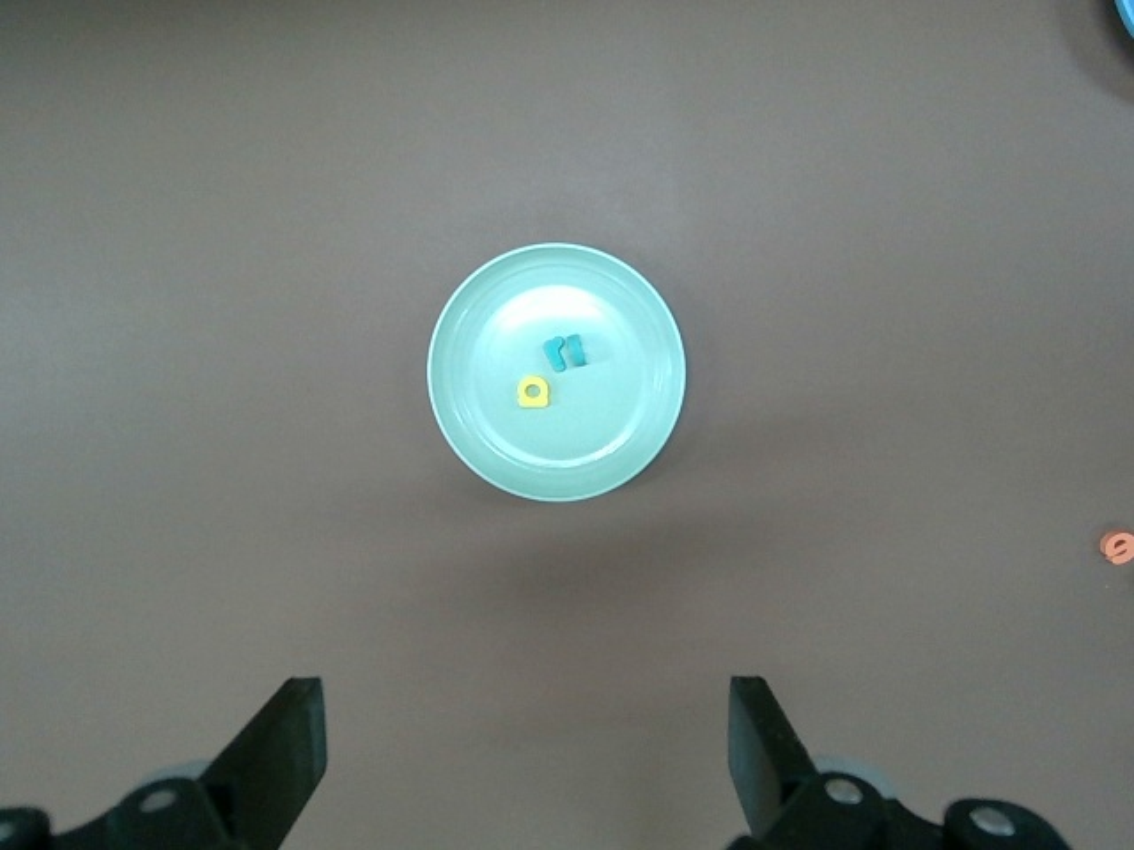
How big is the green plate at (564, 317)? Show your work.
True size ~ 19.7 cm
Opposite edges: (427, 372), (684, 372)
Size in the image = 684 - 427 = 257 px
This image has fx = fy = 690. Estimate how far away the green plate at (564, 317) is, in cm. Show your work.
Distance = focal length * true size / size in the image = 690 * 19.7 / 257 = 52.9 cm
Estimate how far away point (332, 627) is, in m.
0.592
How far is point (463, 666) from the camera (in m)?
0.593
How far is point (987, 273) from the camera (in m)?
0.529
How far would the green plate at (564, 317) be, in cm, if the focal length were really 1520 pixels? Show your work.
Distance = focal length * true size / size in the image = 1520 * 19.7 / 257 = 116.5 cm
